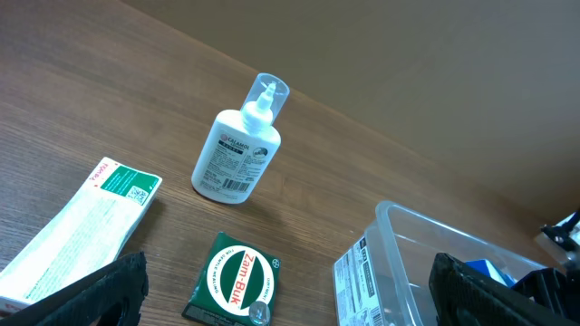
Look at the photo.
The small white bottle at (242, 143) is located 17.7 cm from the end effector's fingertips.
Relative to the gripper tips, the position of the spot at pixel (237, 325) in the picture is lower.
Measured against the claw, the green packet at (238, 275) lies left.
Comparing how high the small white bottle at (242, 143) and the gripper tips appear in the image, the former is higher.
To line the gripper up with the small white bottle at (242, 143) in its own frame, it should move 4.3 cm left and 2.6 cm down.
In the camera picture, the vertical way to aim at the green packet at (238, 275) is down.
